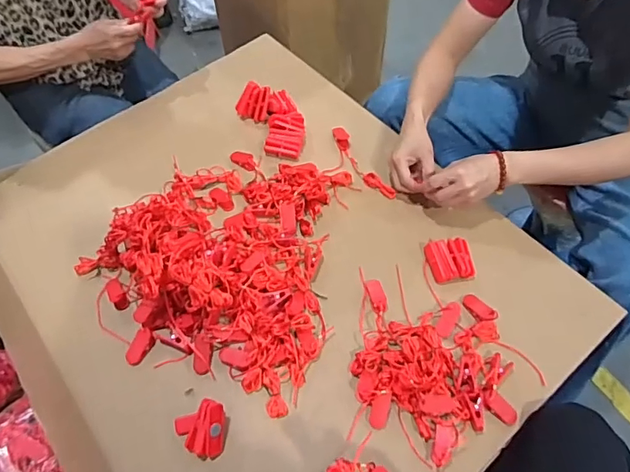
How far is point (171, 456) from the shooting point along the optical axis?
1.904ft

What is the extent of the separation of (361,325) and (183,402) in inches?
10.02

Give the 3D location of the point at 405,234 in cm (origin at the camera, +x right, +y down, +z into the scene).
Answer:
(14.1, -0.3, 75.0)

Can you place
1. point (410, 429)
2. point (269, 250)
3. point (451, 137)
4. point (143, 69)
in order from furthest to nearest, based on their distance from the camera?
point (143, 69) > point (451, 137) > point (269, 250) > point (410, 429)

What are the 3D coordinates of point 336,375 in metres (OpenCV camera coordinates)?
(0.028, 0.183, 0.633)

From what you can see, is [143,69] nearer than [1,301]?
No

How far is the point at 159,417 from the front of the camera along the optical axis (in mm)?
604

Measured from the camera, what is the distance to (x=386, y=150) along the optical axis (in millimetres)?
832

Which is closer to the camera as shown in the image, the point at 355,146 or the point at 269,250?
the point at 269,250

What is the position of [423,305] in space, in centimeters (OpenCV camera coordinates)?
(15.3, 9.9, 68.3)

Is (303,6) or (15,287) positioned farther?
(303,6)

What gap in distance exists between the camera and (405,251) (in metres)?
0.734

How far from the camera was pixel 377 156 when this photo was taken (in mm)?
827

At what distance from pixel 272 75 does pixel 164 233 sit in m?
0.409

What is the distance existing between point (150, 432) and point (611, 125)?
0.857 meters

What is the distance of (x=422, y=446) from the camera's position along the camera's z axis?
58.8cm

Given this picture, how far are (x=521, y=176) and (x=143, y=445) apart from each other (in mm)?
618

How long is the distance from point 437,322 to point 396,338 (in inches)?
2.60

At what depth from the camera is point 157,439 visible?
58.9 cm

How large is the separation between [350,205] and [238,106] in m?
0.285

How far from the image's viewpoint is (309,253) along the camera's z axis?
2.365 feet

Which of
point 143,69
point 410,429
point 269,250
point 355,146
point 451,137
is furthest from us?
point 143,69

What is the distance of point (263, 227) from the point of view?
2.404 feet
